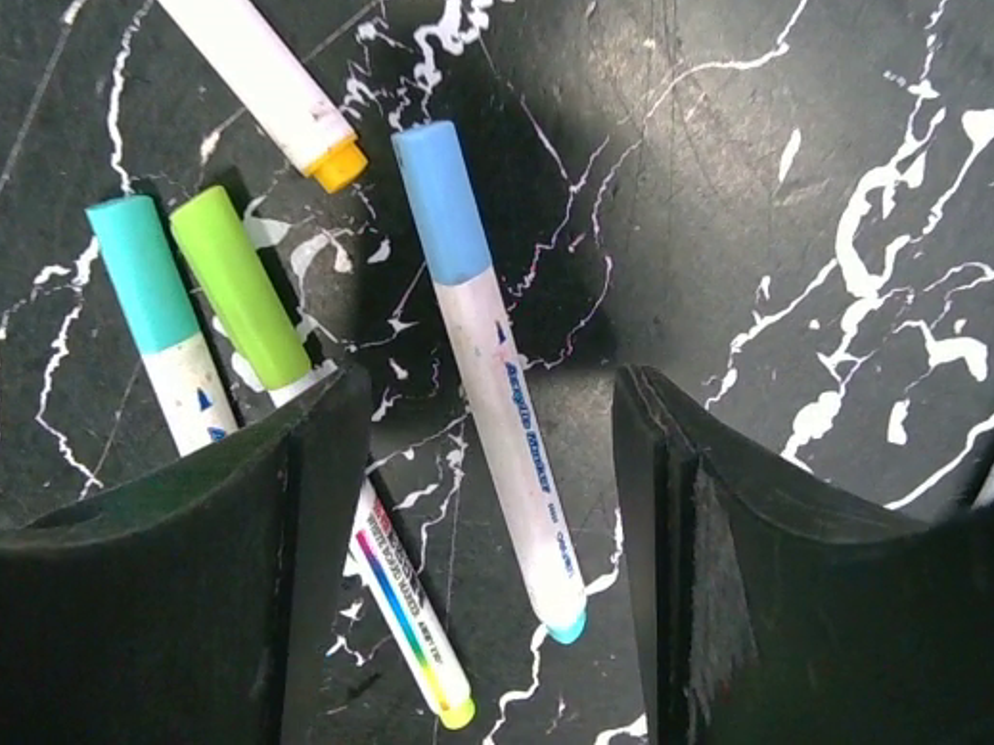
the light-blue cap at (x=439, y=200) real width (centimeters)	1.2
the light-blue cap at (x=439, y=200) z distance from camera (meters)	0.143
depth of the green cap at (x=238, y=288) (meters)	0.148
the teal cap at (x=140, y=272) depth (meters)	0.147
